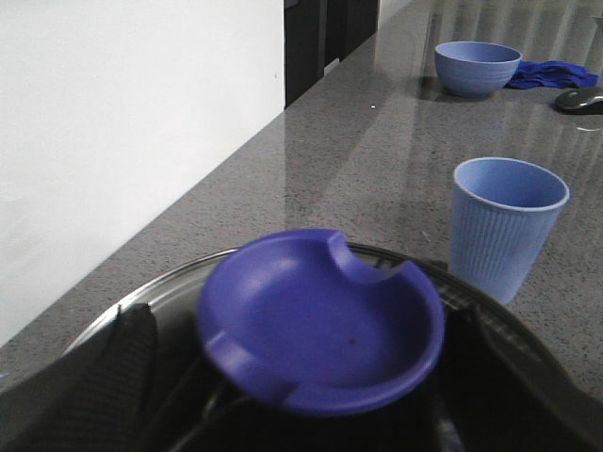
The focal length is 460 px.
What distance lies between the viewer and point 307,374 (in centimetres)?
11.1

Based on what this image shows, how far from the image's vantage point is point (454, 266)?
387mm

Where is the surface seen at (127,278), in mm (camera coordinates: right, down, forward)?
(-149, 61, 399)

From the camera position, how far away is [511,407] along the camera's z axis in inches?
3.19

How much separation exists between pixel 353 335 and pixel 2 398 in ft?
0.254

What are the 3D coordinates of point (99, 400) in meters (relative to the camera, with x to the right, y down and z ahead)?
(-0.035, 0.033, 0.080)

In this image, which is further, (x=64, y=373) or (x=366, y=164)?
(x=366, y=164)

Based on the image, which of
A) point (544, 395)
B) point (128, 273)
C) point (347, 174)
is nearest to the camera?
point (544, 395)

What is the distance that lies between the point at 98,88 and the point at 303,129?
0.356m

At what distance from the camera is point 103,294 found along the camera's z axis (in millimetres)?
381

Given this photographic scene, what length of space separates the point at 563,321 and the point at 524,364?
0.341 m

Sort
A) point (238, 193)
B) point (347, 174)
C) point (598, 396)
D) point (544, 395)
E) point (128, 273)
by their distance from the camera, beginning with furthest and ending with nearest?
point (347, 174)
point (238, 193)
point (128, 273)
point (598, 396)
point (544, 395)

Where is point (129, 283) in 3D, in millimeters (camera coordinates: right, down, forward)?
(-145, 65, 393)

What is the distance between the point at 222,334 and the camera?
4.34 inches

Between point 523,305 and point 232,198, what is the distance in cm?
30.6

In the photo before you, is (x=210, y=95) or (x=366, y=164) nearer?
(x=210, y=95)

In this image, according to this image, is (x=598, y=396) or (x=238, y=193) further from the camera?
(x=238, y=193)

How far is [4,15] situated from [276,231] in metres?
0.280

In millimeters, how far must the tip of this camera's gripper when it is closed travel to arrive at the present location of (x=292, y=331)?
6

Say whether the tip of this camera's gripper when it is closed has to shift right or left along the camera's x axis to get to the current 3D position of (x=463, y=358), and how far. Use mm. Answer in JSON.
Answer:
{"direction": "right", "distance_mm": 35}

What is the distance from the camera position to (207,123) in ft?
1.780

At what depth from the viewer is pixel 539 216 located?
0.325 m

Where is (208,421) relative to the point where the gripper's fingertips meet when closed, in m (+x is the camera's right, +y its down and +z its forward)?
(-0.031, 0.038, 0.039)

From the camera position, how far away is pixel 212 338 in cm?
11.0

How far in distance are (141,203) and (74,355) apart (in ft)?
1.287

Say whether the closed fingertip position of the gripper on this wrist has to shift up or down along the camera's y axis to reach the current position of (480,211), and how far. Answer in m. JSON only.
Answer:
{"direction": "up", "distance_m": 0.030}

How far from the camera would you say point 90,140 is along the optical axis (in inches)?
14.77
